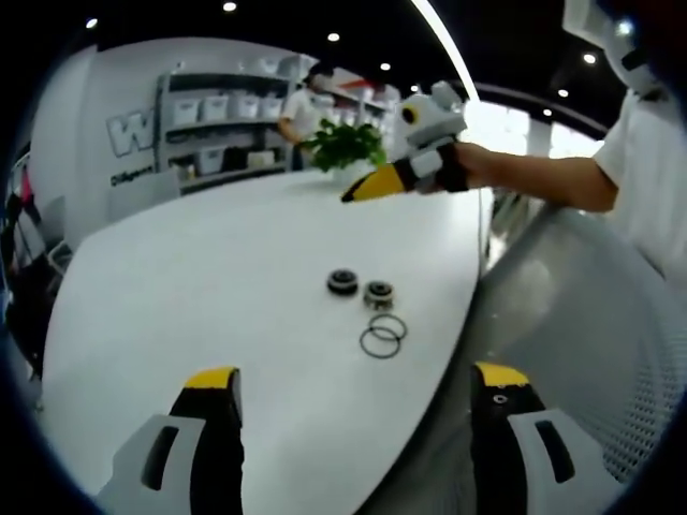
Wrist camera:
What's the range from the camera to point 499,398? about 6.7 cm
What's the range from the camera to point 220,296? about 27.8 cm
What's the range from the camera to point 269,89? about 208.1 cm
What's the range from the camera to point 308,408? about 16.3 cm
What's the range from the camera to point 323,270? about 35.3 cm
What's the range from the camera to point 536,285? about 21.9 cm
